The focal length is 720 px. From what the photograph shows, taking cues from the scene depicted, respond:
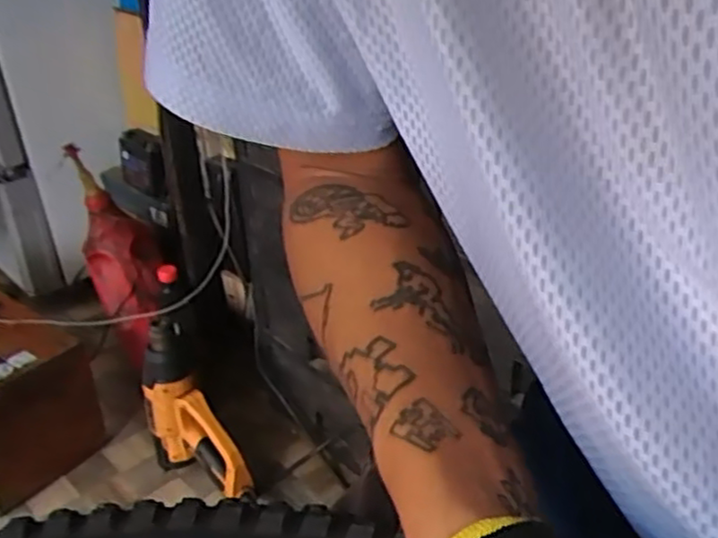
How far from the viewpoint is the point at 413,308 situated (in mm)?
299

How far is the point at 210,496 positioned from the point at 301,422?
187 mm

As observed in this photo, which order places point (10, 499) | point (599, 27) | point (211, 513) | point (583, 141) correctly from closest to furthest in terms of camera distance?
point (599, 27)
point (583, 141)
point (211, 513)
point (10, 499)

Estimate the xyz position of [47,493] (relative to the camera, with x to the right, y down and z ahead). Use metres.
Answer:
(-0.469, 0.340, 1.085)

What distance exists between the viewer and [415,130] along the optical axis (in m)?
0.271

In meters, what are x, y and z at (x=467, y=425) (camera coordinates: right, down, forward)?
(0.038, 0.055, 0.252)

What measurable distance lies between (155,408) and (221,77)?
858mm

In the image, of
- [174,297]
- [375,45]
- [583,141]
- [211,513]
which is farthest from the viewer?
[174,297]

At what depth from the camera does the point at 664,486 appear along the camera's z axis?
193mm

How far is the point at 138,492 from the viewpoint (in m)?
1.107

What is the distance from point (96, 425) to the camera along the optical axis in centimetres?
117.1

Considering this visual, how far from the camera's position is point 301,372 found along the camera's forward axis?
45.43 inches

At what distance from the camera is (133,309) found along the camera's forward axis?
1208 millimetres

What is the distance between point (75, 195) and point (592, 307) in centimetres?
160.9

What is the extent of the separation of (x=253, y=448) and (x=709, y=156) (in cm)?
113.1

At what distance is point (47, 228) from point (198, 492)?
77.3 centimetres

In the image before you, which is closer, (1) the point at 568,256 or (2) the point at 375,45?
(1) the point at 568,256

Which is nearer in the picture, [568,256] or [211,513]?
[568,256]

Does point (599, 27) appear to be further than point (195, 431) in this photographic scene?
No

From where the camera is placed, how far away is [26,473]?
3.374ft

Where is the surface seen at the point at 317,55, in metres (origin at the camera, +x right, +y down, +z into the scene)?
(-0.017, -0.090, 0.302)

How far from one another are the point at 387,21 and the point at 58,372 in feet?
3.134

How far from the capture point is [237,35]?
0.303 m
